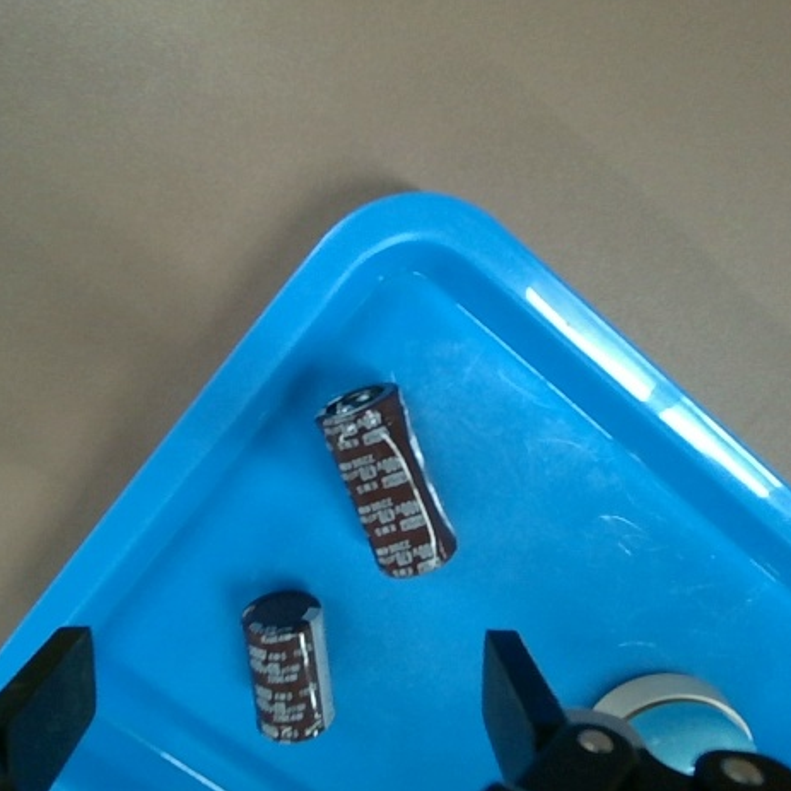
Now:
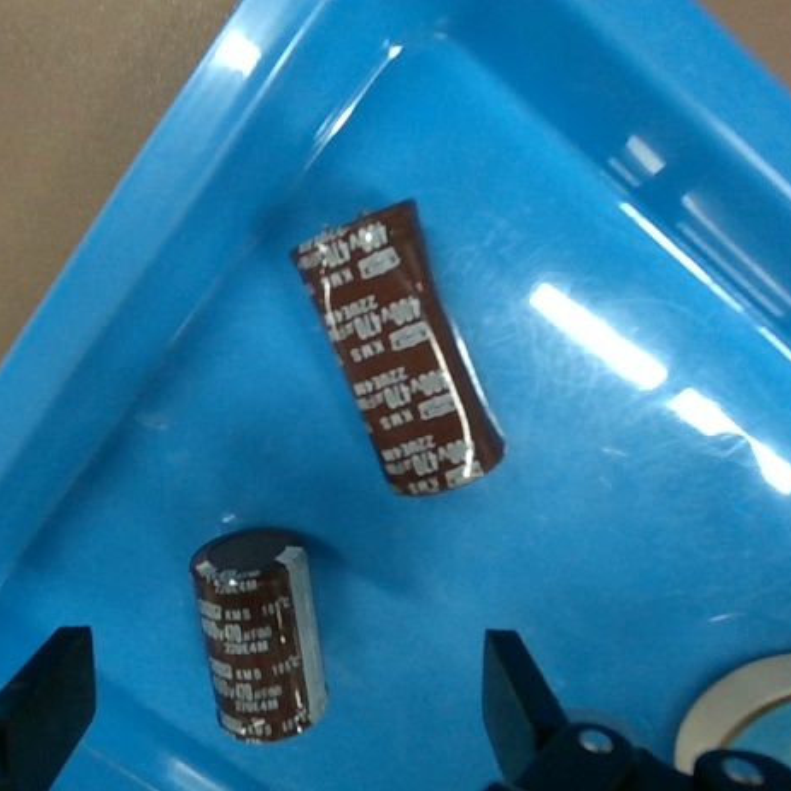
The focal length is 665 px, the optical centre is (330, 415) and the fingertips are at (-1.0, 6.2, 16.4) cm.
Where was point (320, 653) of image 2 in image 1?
[330, 680]
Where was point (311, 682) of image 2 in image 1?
[325, 700]
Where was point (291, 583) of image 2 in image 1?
[312, 634]
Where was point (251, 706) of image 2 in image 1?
[284, 718]
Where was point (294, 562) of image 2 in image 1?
[314, 619]
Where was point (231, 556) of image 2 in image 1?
[271, 615]
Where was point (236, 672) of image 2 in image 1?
[275, 694]
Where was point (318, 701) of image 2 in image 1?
[329, 713]
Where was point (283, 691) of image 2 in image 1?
[306, 707]
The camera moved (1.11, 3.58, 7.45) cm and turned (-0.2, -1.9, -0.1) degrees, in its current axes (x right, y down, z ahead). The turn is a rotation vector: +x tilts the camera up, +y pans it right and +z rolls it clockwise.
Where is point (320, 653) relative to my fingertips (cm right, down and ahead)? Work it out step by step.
Same point in image 1: (330, 680)
Lens distortion: small
Corrected for the turn = (330, 680) rotated by (0.2, 1.9, 0.1) degrees = (352, 677)
Disparity in x = 352 - 320 = 32 px
Pixels from centre = 352 - 330 = 22 px
Depth = (focal length * move right - pixels from centre * move ahead) / disparity = (665 * 1.11 - 22 * 7.45) / 32 = (738.15 - 163.9) / 32 = 574.25 / 32 = 17.9 cm
Right of the camera = (x - centre x) * depth / focal length = (320 - 330) * 17.9 / 665 = -0.3 cm
Down from the camera = (y - centre y) * depth / focal length = (653 - 415) * 17.9 / 665 = 6.4 cm
From the fingertips = (right, down, depth) - fingertips = (-0.3, 6.4, 17.9) - (-1.0, 6.2, 16.4) = (0.7, 0.2, 1.5) cm
Between the fingers? maybe
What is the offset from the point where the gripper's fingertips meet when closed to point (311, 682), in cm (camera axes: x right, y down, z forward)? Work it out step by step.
Same point in image 1: (325, 700)
Lens distortion: small
Corrected for the turn = (325, 700) rotated by (0.2, 1.9, 0.1) degrees = (347, 697)
Disparity in x = 347 - 311 = 36 px
Pixels from centre = 347 - 330 = 17 px
Depth = (focal length * move right - pixels from centre * move ahead) / disparity = (665 * 1.11 - 17 * 7.45) / 36 = (738.15 - 126.65) / 36 = 611.5 / 36 = 17.0 cm
Right of the camera = (x - centre x) * depth / focal length = (311 - 330) * 17.0 / 665 = -0.5 cm
Down from the camera = (y - centre y) * depth / focal length = (682 - 415) * 17.0 / 665 = 6.8 cm
From the fingertips = (right, down, depth) - fingertips = (-0.5, 6.8, 17.0) - (-1.0, 6.2, 16.4) = (0.5, 0.6, 0.6) cm
Between the fingers? maybe
